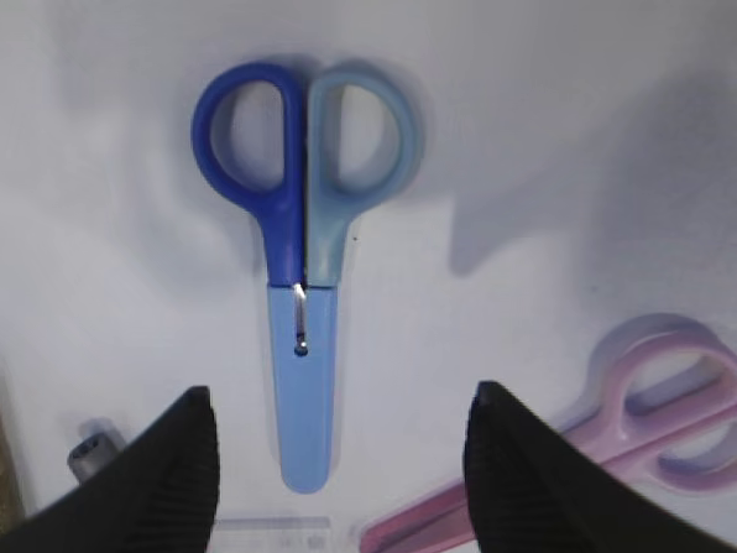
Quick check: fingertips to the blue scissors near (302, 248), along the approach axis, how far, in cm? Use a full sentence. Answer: Along where the gripper points, the separation between its tips and the blue scissors near (302, 248) is 4.3 centimetres.
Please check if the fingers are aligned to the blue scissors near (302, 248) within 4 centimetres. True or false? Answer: True.
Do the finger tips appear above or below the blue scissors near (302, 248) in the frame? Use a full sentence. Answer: The finger tips appear below the blue scissors near (302, 248) in the frame.
